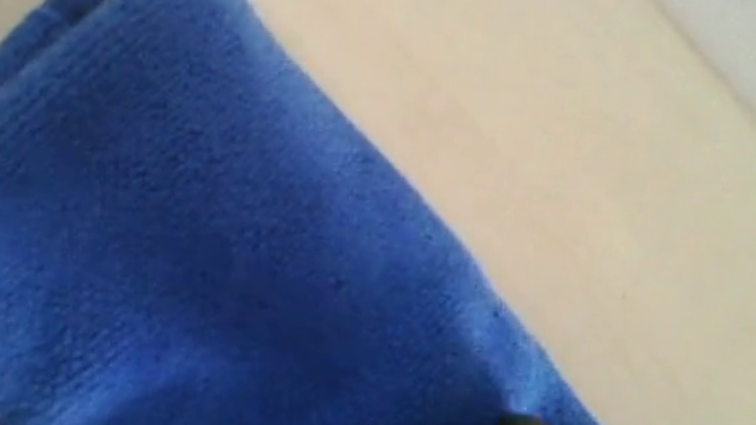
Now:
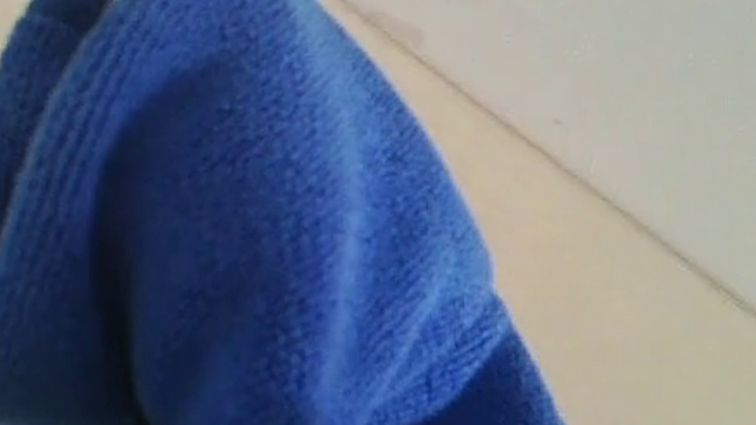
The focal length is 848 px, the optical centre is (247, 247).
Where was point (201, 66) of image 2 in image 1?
moved
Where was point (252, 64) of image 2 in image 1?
moved
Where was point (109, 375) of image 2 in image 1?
moved
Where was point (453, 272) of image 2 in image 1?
moved
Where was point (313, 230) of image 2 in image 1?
moved
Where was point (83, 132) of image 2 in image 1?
moved
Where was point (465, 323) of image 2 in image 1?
moved
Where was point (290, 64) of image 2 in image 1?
moved
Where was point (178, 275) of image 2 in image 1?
moved
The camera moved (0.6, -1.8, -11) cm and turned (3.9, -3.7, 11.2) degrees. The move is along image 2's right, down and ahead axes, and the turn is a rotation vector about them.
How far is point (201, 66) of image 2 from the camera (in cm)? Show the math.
Match in image 1: it moved, so can't triangulate
Estimated depth ≈ 10.8 cm
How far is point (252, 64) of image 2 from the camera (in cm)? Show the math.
Match in image 1: it moved, so can't triangulate
Estimated depth ≈ 10.9 cm
